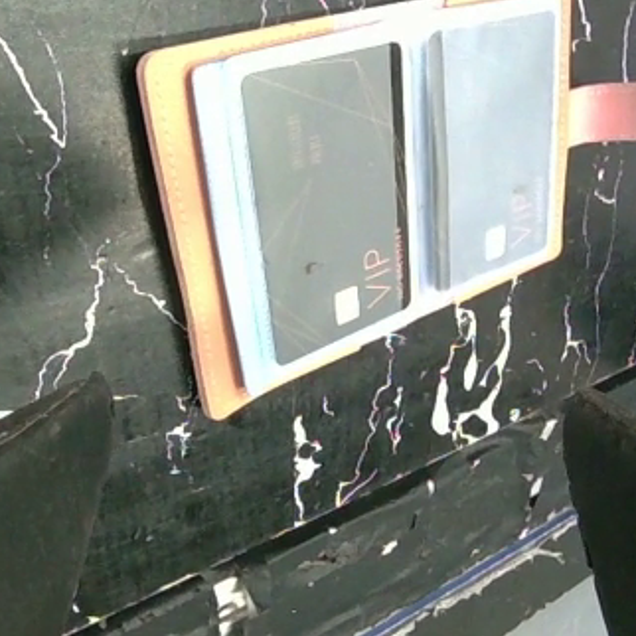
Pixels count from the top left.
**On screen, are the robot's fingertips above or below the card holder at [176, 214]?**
Below

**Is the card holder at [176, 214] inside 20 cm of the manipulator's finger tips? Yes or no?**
Yes

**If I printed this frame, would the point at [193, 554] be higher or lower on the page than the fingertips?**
Lower

